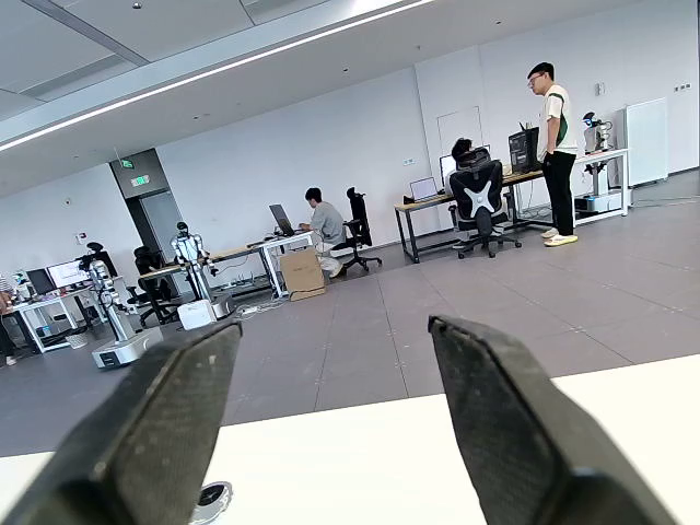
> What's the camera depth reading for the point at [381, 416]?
About 37.0 centimetres.
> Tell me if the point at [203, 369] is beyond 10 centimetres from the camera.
No.
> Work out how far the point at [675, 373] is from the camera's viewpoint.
About 30.5 centimetres.
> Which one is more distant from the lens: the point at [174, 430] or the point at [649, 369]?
The point at [649, 369].
